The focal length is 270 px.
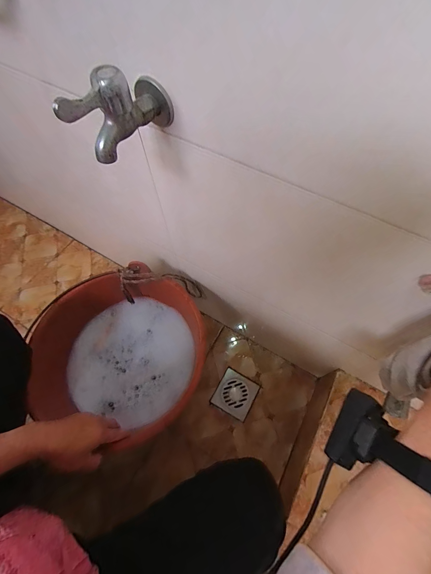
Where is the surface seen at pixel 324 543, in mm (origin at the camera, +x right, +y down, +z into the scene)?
(89, 207, 222)

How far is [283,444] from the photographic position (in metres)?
0.673

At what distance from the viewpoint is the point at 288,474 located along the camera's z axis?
0.637 metres

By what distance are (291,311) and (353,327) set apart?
0.124 metres

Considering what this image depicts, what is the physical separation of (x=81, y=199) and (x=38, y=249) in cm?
26.4

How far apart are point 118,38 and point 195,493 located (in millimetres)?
659

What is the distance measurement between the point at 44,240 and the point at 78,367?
58.6 cm

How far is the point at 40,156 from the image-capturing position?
2.637 ft

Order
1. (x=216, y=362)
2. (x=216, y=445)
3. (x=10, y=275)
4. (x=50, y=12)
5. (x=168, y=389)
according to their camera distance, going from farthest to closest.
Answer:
(x=10, y=275) → (x=216, y=362) → (x=216, y=445) → (x=168, y=389) → (x=50, y=12)

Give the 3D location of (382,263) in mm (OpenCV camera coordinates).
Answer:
(188, -26, 295)

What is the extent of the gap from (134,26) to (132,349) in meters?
0.563

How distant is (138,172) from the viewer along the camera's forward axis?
0.970 meters

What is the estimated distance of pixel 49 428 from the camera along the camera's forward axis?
400 mm

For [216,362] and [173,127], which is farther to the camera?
[216,362]

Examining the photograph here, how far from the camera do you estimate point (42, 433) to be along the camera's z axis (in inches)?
15.43

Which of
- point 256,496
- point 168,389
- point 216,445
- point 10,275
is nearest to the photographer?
point 256,496

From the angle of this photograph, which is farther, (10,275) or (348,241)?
(10,275)

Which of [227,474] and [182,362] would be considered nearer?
[227,474]

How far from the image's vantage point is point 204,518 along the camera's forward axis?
1.377ft

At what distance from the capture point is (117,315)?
66.8 centimetres

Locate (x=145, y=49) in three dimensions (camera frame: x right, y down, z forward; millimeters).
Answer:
(-99, -339, 385)

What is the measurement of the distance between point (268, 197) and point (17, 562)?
417 millimetres

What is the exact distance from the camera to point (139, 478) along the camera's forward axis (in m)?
0.662
